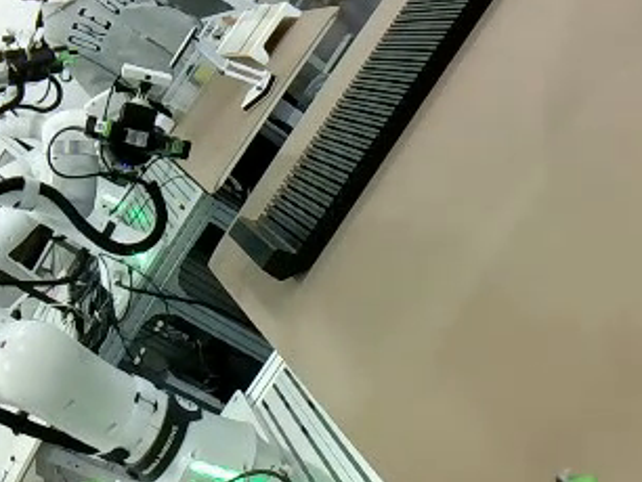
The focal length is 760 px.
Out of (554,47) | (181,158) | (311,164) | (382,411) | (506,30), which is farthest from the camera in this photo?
(181,158)

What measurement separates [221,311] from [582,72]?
5.319 feet

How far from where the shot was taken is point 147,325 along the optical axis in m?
2.055

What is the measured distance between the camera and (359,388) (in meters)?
0.660

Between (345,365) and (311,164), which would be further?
(311,164)

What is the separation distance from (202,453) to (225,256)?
11.84 inches

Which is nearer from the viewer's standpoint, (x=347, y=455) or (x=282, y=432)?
(x=347, y=455)

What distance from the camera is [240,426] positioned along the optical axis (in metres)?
1.045

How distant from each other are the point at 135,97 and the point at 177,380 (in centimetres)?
156.1

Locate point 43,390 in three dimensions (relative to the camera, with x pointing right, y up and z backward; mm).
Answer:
(-331, -176, -843)

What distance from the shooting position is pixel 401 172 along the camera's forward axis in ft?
2.646

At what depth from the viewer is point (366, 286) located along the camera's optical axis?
0.744 metres

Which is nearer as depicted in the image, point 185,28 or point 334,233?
point 334,233

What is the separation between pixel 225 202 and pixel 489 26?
1290mm

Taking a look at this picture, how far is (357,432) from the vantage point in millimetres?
625

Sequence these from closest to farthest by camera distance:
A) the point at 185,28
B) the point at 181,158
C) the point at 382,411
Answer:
1. the point at 382,411
2. the point at 181,158
3. the point at 185,28

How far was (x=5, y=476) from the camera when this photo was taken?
6.951 ft

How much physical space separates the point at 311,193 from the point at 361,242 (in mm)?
139

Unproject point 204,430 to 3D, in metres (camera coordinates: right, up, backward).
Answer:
(-0.158, -0.257, -0.992)

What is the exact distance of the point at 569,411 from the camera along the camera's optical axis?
0.455 metres

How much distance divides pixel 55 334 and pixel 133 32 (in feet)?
7.762

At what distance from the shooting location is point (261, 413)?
1097 mm

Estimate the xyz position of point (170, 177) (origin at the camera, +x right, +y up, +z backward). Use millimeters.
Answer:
(-489, 211, -2430)
